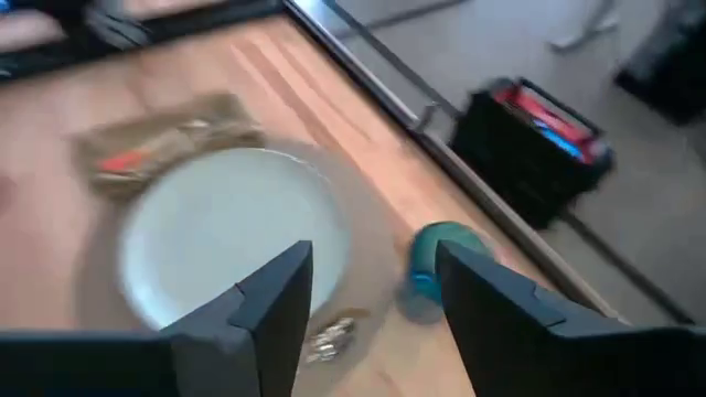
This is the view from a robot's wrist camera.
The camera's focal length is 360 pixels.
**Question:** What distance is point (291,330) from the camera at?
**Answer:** 3.1 inches

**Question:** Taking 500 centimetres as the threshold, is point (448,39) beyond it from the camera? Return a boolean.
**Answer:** false

